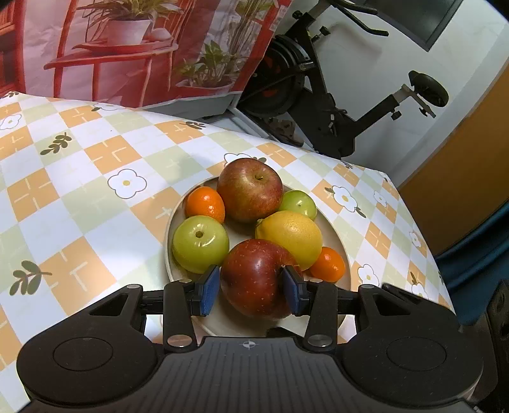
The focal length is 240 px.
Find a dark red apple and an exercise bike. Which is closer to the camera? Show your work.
Dark red apple: at (250, 188), depth ~ 21.4 cm
Exercise bike: at (274, 91), depth ~ 115.1 cm
Comparison: 21.4 < 115.1
Closer to the camera: dark red apple
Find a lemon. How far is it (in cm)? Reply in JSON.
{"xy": [290, 230], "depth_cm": 20.5}
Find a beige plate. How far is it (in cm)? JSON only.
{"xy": [223, 320], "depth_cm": 16.9}
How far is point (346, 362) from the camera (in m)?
0.049
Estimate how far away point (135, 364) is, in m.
0.047
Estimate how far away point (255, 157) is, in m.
0.348
